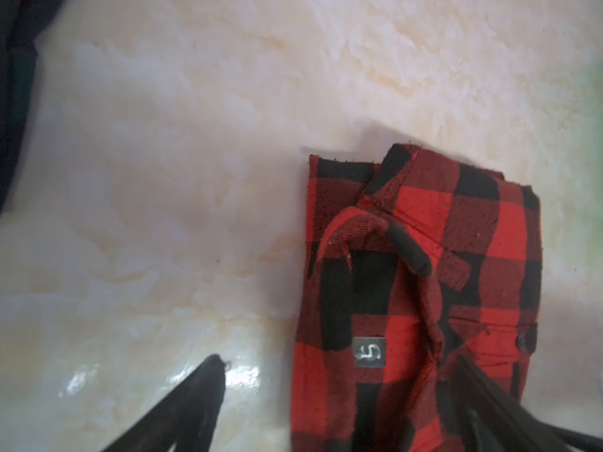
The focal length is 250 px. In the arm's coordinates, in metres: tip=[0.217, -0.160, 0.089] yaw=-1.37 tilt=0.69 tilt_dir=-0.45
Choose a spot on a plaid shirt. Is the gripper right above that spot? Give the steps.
Plaid shirt: pixel (424, 266)
Going straight down, the gripper lands at: (278, 316)
Offset right in the image ≈ 0.077 m
Offset up in the image ≈ 0.030 m
Image right, in the arm's axes = (cos(yaw), sin(yaw)) = (cos(-1.37), sin(-1.37)) = (0.199, -0.980)
Image up, in the arm's axes = (-sin(yaw), cos(yaw)) = (0.980, 0.199)
Move = offset right * image right + offset up * image up = 0.077 * (0.199, -0.980) + 0.030 * (0.980, 0.199) = (0.045, -0.069) m
Goal = tip + move = (0.217, -0.160) + (0.045, -0.069) = (0.262, -0.229) m
Length of the move = sqrt(0.045^2 + (-0.069)^2) = 0.082 m
Lined up (within 0.02 m)? 0.082 >= 0.02, so no
